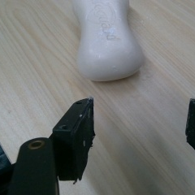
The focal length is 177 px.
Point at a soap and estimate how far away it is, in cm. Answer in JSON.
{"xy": [108, 38], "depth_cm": 12.9}
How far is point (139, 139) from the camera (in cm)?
13.4
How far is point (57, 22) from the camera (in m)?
0.172
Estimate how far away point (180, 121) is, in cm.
14.0
